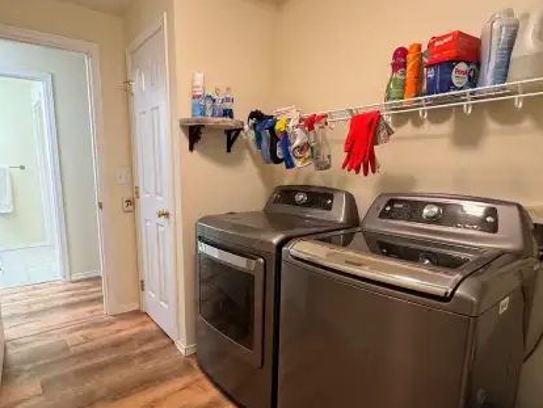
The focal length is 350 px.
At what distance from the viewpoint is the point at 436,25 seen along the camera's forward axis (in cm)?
171

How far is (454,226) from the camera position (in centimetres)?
138

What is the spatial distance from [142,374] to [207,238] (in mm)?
946

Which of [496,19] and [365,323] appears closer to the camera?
[365,323]

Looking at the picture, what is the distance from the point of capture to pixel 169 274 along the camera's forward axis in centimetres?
226

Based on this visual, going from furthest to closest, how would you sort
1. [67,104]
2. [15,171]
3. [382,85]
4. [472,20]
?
[15,171]
[67,104]
[382,85]
[472,20]

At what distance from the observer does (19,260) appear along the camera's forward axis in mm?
4197

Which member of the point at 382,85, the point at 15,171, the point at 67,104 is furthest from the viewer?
the point at 15,171

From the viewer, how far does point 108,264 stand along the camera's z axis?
8.83 ft

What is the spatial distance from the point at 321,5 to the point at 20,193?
4575mm

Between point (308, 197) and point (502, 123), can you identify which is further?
point (308, 197)

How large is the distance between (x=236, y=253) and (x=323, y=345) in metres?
0.62

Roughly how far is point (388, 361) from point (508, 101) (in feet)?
3.74

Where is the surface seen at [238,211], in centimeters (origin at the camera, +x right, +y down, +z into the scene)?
(-23, 6, 233)

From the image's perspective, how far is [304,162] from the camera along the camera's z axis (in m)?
1.88

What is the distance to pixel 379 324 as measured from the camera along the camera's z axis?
1.02 meters

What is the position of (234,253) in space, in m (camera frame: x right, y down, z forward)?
(-0.19, 0.24, 1.65)

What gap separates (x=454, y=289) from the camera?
2.96 feet

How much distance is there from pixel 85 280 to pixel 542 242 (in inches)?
152

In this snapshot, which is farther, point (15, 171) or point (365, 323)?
point (15, 171)

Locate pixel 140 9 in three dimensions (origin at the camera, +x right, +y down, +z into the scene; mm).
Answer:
(-889, -1296, 2371)

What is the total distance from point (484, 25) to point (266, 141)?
42.6 inches

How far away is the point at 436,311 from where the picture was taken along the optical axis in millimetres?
912
